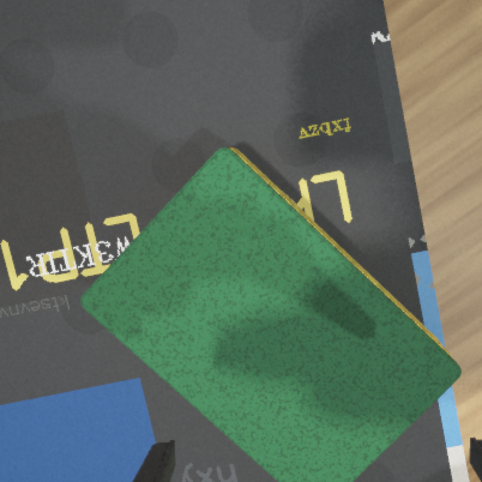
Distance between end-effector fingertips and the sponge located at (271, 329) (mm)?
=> From the fingertips, the distance to the sponge located at (271, 329) comes to 52 mm.
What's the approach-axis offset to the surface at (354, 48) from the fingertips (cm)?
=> For the fingertips to be even with the surface at (354, 48), the arm must advance 7.8 cm.
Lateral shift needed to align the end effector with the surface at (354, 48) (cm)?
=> Taken left-right from the claw, the surface at (354, 48) is located 1.7 cm to the right.
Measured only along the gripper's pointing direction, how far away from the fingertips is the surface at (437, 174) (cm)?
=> Only counting the approach direction, the surface at (437, 174) is forward of the fingertip plane by 7.7 cm.
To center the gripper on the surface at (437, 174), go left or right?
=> Aligning the TCP with the surface at (437, 174) requires a shift to the right.
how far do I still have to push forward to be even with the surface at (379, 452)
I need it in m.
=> Counting only the direction the gripper points, the surface at (379, 452) is ahead of the jaw tips by 0.048 m.
